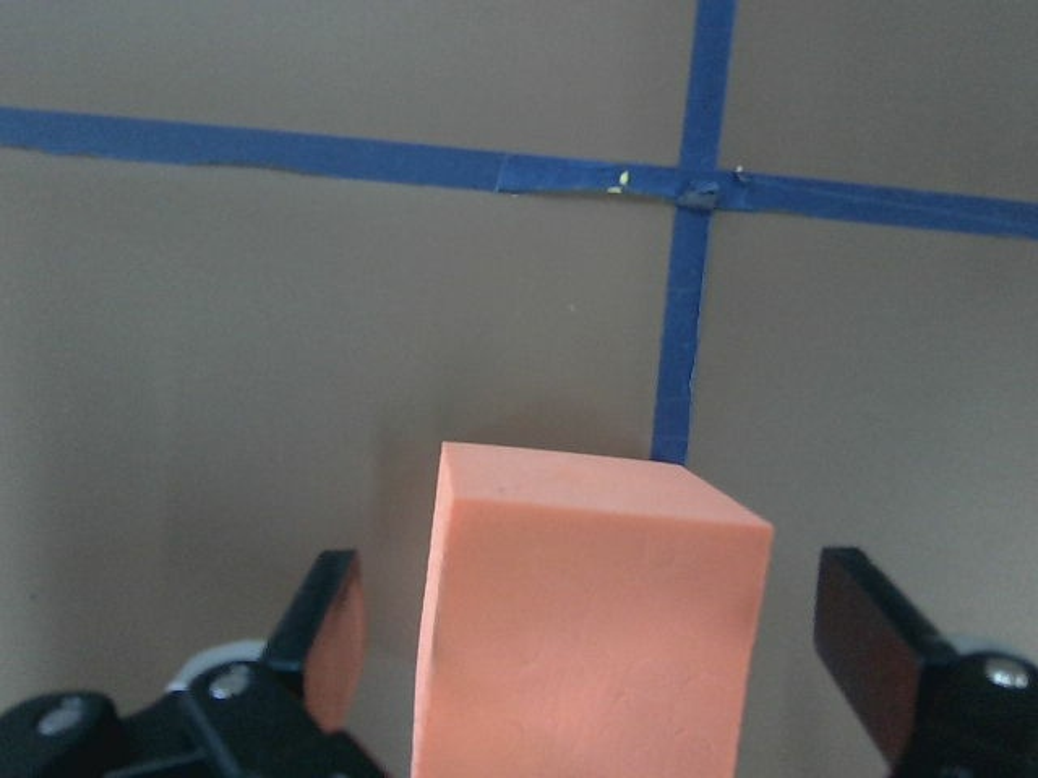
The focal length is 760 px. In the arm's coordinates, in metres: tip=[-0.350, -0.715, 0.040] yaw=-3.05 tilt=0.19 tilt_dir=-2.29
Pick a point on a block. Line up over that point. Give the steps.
Block: at (586, 624)
Where the gripper would land: (587, 570)
Error right in the picture ≈ -0.003 m
Error up in the picture ≈ -0.004 m
Picture right, in the arm's axes = (cos(yaw), sin(yaw)) = (cos(-3.05), sin(-3.05)) = (-0.996, -0.091)
Picture up, in the arm's axes = (-sin(yaw), cos(yaw)) = (0.091, -0.996)
Move = error right × picture right + error up × picture up = -0.003 × (-0.996, -0.091) + (-0.004) × (0.091, -0.996) = (0.003, 0.004) m
New position = tip + move = (-0.350, -0.715) + (0.003, 0.004) = (-0.347, -0.711) m
Length of the move = √(0.003² + 0.004²) = 0.005 m
Lined up already (within 0.02 m)? 0.005 < 0.02, so yes
